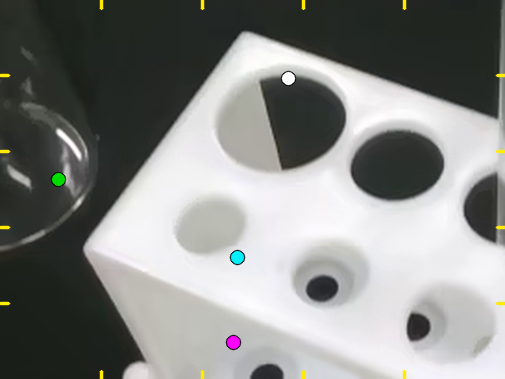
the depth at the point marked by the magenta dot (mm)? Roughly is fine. 325
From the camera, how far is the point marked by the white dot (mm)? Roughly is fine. 284
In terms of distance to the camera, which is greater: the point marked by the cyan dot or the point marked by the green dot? point marked by the green dot
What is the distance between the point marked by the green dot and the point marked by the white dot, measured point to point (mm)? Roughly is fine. 109
